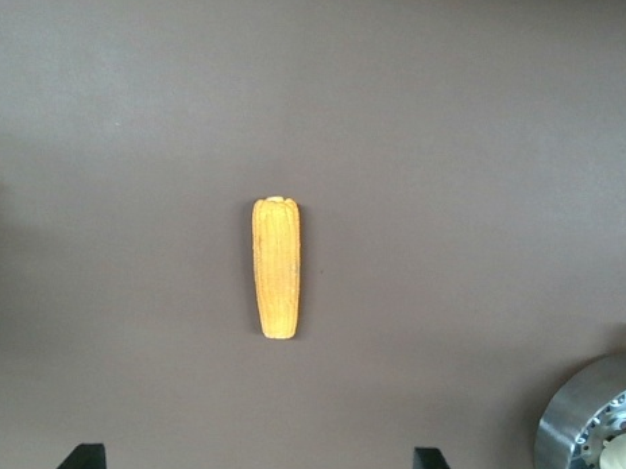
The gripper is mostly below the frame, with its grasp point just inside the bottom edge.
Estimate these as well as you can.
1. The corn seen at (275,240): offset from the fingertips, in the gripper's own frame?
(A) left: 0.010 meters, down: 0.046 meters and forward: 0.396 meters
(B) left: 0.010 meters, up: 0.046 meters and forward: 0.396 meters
B
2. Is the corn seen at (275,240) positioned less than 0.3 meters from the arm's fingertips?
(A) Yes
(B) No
B
